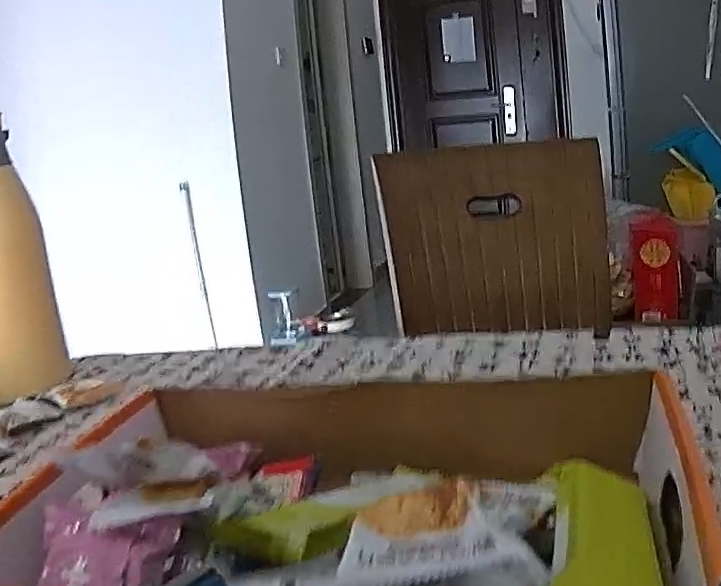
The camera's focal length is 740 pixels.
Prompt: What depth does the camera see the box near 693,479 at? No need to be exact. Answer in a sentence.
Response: Relative to the camera, the box near 693,479 sits at a depth of 0.3 m.

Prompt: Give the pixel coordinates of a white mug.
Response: There isn't a white mug in this view.

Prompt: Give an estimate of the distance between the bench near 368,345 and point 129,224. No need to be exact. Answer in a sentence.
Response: The camera can't see the bench from here.

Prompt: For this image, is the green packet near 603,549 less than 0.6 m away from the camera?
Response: yes

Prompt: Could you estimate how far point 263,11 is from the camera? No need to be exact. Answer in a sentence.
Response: The distance between the lens and point 263,11 is 3.1 m.

